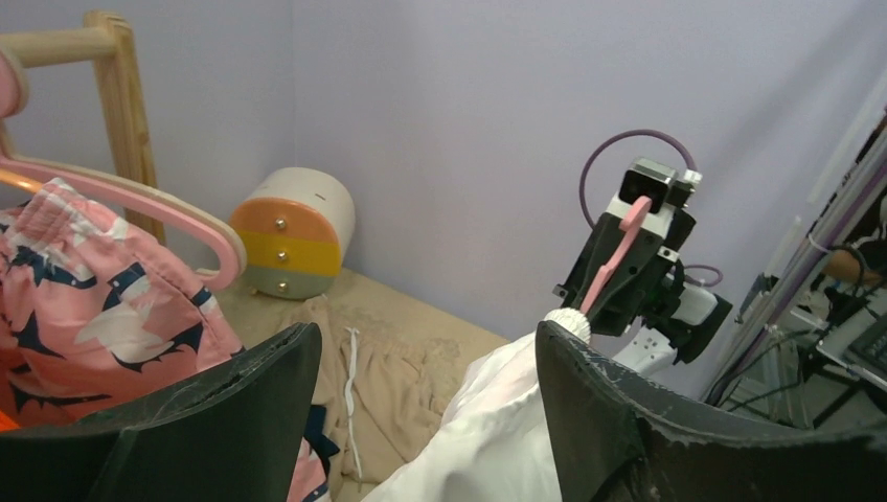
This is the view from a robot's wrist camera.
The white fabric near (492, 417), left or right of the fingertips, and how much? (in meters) right by 0.028
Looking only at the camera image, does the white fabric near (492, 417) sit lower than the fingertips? yes
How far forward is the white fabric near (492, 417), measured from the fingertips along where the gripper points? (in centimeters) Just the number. 0.6
